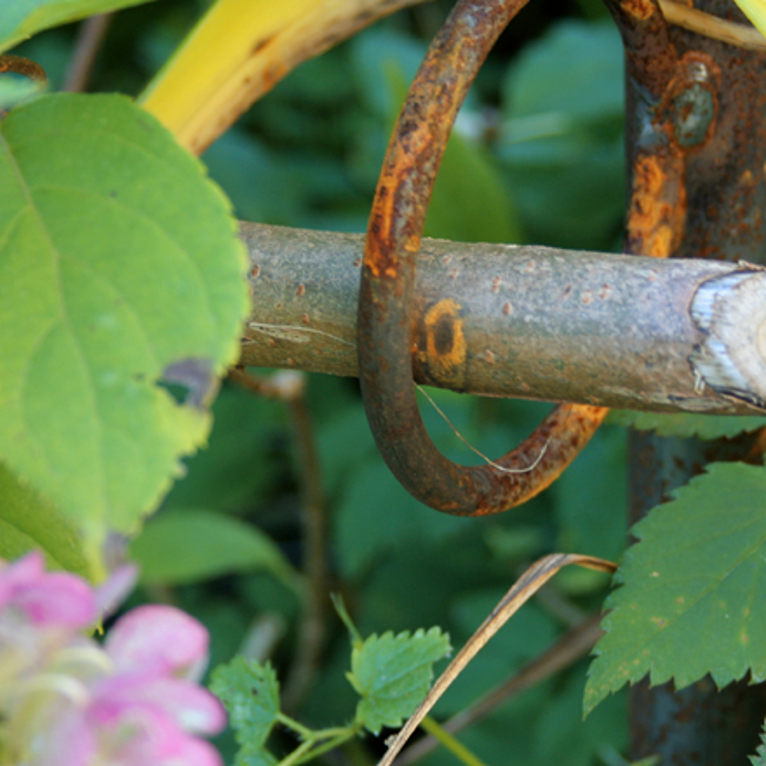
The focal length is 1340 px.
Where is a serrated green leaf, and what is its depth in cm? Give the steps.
Pixel: (79, 296)
Edge pixels: (33, 101), (127, 530)
Apparent span = sqrt((127 - 33)**2 + (530 - 101)**2) = 439 px
Real span ~ 6.8 cm
Distance = focal length * real span / apparent span = 1340 * 6.8 / 439 = 20.8 cm
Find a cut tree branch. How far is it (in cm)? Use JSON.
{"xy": [549, 321], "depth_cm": 25.0}
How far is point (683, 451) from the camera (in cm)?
35.4
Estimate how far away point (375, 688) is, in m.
0.312
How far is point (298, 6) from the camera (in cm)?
35.9
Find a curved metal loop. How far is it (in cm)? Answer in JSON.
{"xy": [420, 183], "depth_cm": 24.6}
